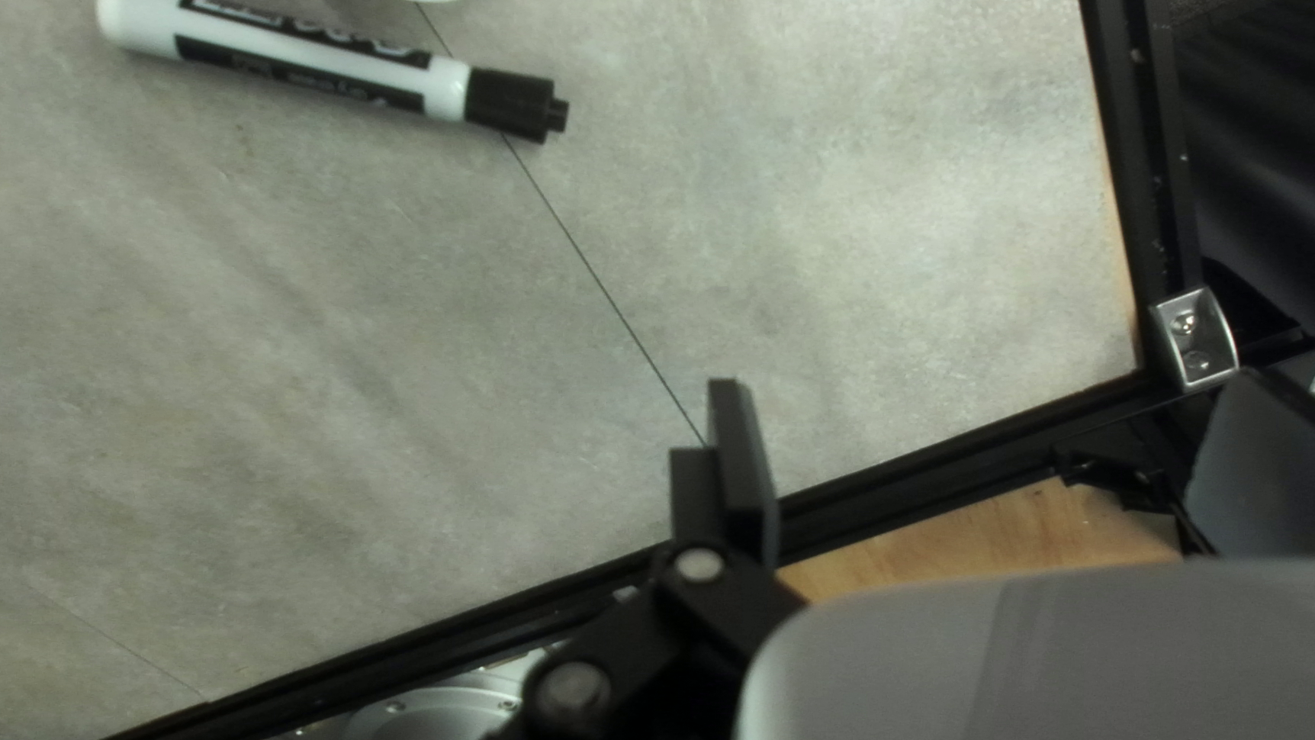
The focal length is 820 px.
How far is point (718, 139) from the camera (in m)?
0.243
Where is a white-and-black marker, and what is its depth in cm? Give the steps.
Location: (167, 22)
Endpoints: (323, 91), (338, 31)
Size in pixels = √((338 - 323)² + (91 - 31)²) = 62 px
Actual size ≈ 1.5 cm
Depth = focal length × actual size / size in pixels = 820 × 1.5 / 62 = 19.8 cm
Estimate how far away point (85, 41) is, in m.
0.214
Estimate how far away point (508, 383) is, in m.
0.289
